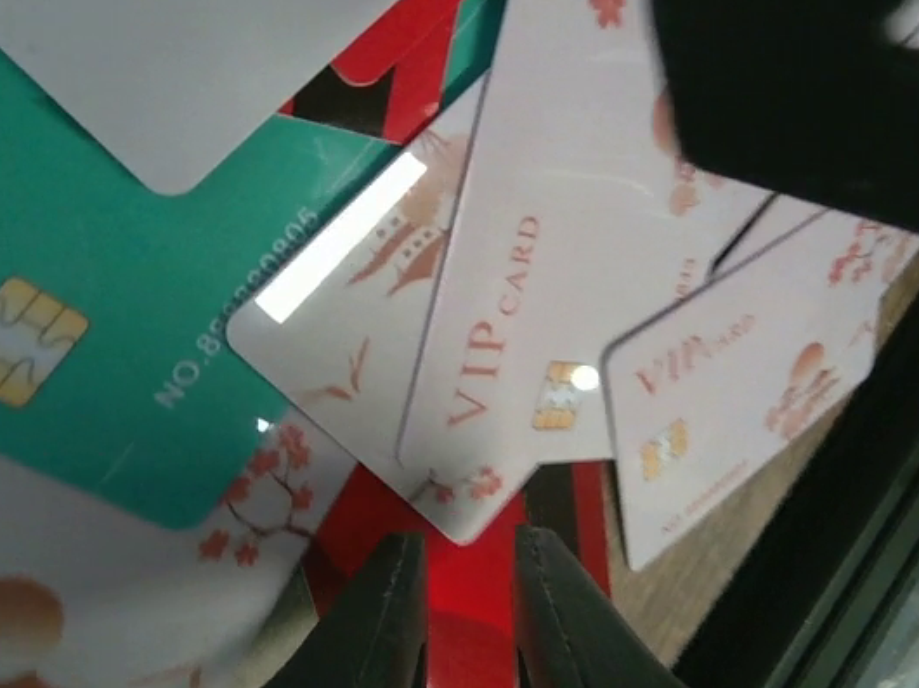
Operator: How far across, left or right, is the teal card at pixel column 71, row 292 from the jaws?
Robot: Left by 4.0 cm
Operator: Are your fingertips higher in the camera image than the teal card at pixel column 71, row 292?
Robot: No
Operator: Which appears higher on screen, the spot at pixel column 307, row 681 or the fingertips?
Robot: The fingertips
